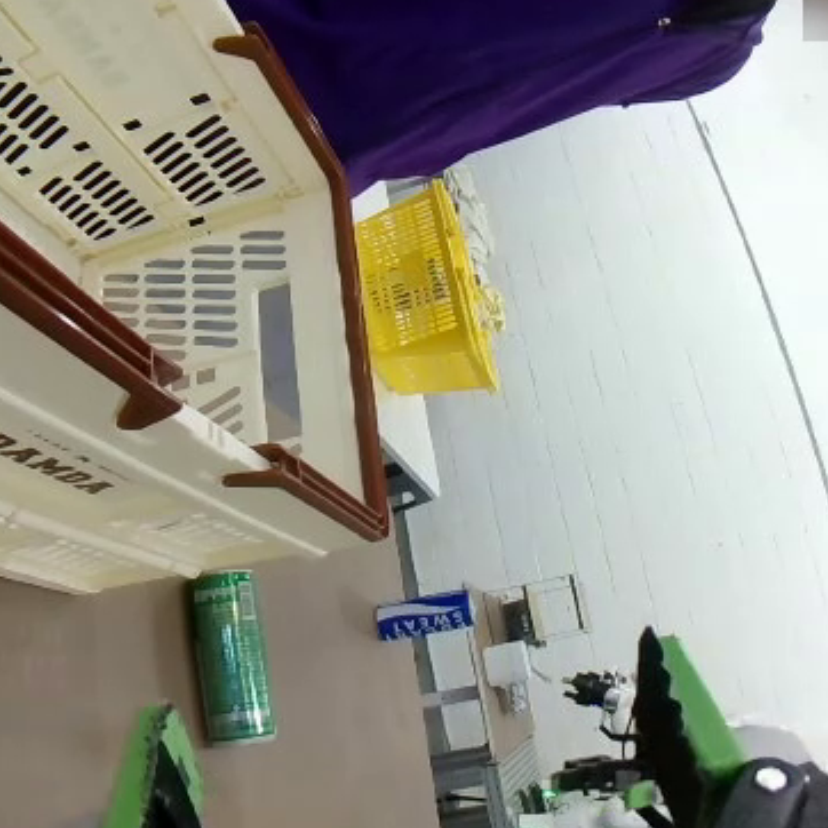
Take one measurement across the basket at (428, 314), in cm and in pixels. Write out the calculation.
Actual span ≈ 36.2 cm
Edges: (418, 195), (440, 393)
Span in pixels = √((440 - 418)² + (393 - 195)²) = 199 px
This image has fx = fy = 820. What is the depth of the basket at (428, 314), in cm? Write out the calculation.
Distance = focal length × actual span / span in pixels = 820 × 36.2 / 199 = 149.2 cm
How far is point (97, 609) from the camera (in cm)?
47.6
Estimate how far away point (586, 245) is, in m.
4.506
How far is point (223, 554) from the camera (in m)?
0.408
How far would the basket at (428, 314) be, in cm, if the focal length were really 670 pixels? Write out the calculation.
Distance = focal length × actual span / span in pixels = 670 × 36.2 / 199 = 121.9 cm
